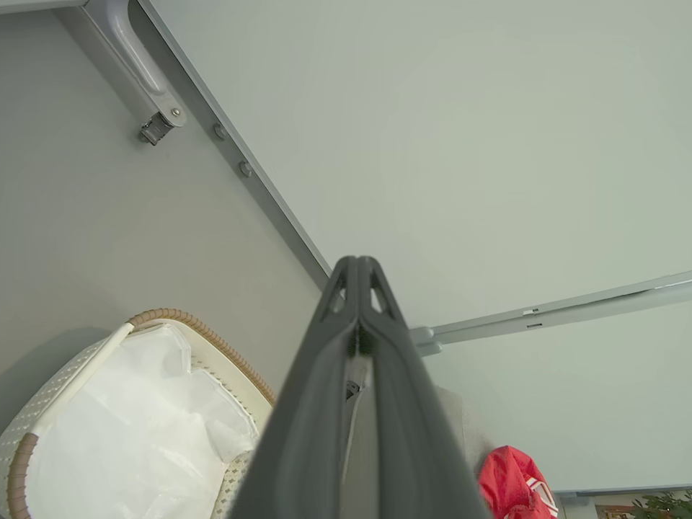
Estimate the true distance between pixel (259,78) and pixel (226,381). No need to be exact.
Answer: The actual distance between pixel (259,78) and pixel (226,381) is close to 20 in.
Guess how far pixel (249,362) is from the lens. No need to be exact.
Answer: The z-distance from the camera to pixel (249,362) is 26 in.
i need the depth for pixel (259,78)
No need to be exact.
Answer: The estimated depth of pixel (259,78) from the camera is 24 in.
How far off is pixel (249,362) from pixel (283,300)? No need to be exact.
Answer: The direct distance between pixel (283,300) and pixel (249,362) works out to 7 in.
